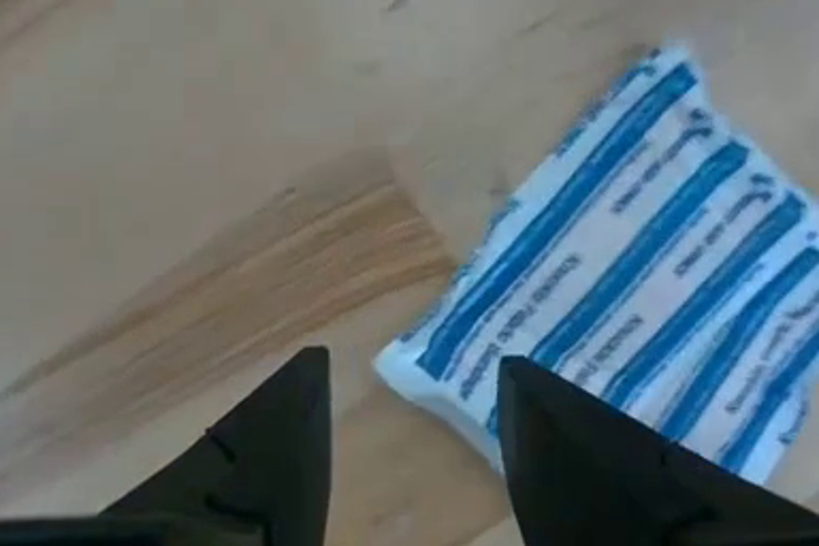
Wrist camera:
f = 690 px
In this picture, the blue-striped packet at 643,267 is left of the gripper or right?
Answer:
right
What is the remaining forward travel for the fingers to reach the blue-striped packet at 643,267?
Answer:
3.5 centimeters
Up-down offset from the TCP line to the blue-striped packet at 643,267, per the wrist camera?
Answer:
0.7 centimeters up
